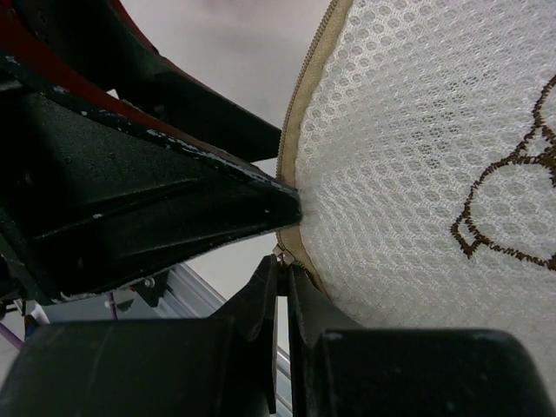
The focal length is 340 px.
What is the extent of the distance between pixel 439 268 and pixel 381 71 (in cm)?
6.5

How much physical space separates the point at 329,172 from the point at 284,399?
27.5 cm

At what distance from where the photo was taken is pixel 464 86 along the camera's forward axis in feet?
0.31

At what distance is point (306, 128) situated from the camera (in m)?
0.12

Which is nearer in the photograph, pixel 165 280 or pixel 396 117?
pixel 396 117

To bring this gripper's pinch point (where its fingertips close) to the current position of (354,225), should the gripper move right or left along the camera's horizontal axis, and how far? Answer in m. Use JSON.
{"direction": "right", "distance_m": 0.026}

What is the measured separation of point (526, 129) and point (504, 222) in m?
0.03

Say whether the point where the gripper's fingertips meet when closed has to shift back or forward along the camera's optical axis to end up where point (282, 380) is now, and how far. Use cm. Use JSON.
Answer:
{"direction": "forward", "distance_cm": 16.9}

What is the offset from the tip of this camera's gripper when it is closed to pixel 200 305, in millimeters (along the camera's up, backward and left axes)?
(-84, -232, 93)

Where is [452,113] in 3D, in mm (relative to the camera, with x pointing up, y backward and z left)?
(29, -98, -48)

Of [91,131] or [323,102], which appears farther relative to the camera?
[323,102]

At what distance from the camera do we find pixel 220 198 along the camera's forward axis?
10.7 cm

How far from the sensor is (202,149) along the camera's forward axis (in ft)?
0.33

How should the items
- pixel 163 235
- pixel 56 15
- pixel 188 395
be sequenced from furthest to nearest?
1. pixel 56 15
2. pixel 163 235
3. pixel 188 395

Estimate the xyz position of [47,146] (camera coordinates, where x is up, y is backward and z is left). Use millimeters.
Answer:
(19, -93, 66)

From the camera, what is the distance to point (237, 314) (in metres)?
0.09

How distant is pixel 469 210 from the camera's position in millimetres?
102

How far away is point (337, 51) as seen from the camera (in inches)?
4.28

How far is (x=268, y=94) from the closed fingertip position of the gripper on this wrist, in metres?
0.18

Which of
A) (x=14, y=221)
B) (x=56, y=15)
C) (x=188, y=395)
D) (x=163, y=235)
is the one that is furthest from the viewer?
(x=56, y=15)

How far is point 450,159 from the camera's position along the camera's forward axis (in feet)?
0.33

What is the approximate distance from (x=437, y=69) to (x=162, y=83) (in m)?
0.12

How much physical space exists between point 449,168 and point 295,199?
48 millimetres

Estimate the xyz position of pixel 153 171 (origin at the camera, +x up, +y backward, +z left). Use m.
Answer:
(0.012, -0.100, 0.039)

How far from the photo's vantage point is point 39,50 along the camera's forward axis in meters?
0.09

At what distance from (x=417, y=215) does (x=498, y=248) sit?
2.5 cm
